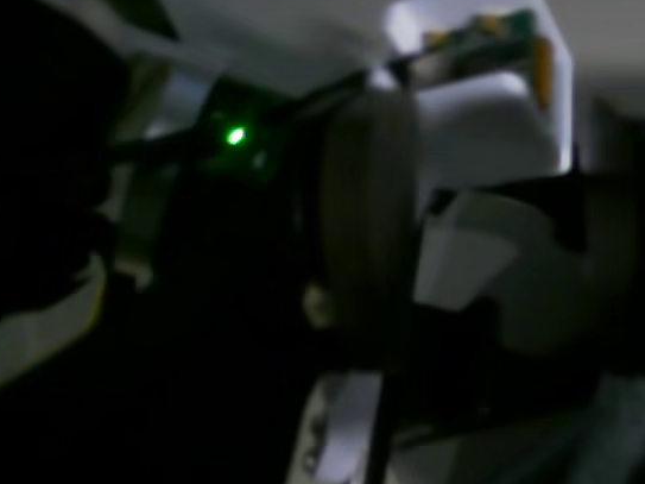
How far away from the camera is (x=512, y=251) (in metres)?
0.251

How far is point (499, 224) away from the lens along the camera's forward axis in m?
0.256

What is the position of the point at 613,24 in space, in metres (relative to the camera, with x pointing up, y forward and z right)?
(0.089, 0.241, 0.117)

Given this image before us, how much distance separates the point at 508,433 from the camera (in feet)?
0.774

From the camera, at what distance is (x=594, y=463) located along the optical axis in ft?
0.683

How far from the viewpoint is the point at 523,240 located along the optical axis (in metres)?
0.250

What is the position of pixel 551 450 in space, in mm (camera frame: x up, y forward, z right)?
(-74, 225, 81)

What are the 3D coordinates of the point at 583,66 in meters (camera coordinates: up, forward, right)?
(0.072, 0.246, 0.105)

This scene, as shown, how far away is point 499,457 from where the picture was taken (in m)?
0.236

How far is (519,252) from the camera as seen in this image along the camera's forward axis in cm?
25.0

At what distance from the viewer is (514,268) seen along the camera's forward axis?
0.819 ft

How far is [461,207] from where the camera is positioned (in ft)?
0.870
